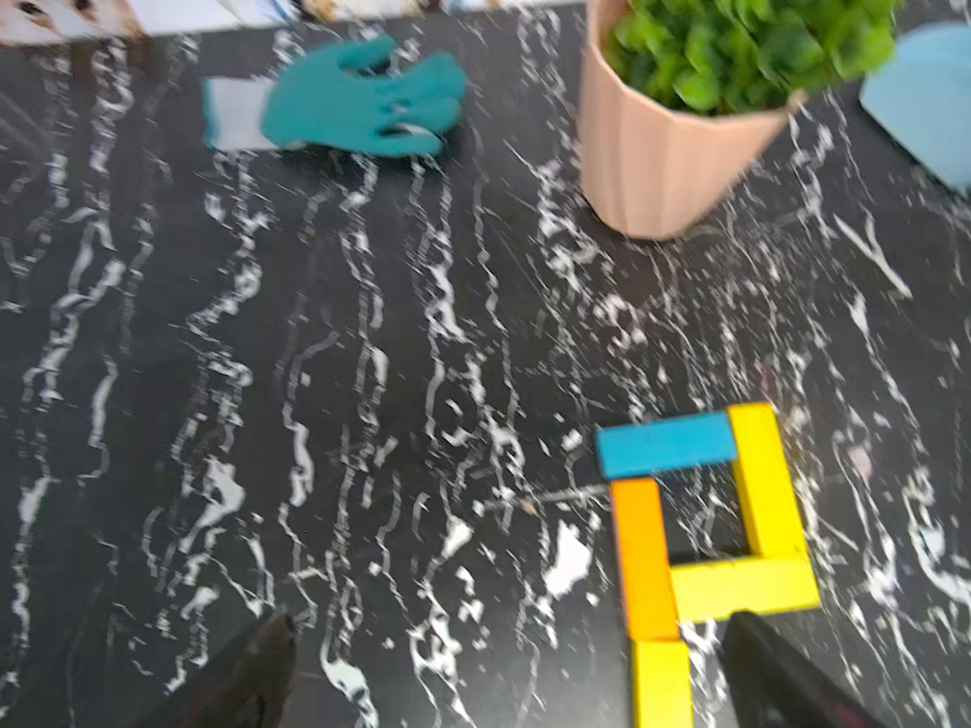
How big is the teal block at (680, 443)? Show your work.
Physical span ≈ 9.3 cm
Endpoints: (599, 456), (732, 436)
Span in pixels = √((732 − 599)² + (456 − 436)²) = 134 px
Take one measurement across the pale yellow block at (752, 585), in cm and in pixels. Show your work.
Physical span ≈ 8.9 cm
Endpoints: (675, 595), (814, 578)
Span in pixels = √((814 − 675)² + (595 − 578)²) = 140 px
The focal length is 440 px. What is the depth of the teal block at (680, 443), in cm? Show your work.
Distance = focal length × physical span ÷ span in pixels = 440 × 9.3 ÷ 134 = 30.5 cm
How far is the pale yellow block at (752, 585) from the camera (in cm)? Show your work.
Distance = focal length × physical span ÷ span in pixels = 440 × 8.9 ÷ 140 = 28.0 cm
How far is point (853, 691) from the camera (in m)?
0.270
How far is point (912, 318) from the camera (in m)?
0.345
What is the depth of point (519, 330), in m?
0.337
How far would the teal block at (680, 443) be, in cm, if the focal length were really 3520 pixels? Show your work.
Distance = focal length × physical span ÷ span in pixels = 3520 × 9.3 ÷ 134 = 244.3 cm
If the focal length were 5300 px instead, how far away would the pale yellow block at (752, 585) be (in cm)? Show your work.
Distance = focal length × physical span ÷ span in pixels = 5300 × 8.9 ÷ 140 = 336.9 cm
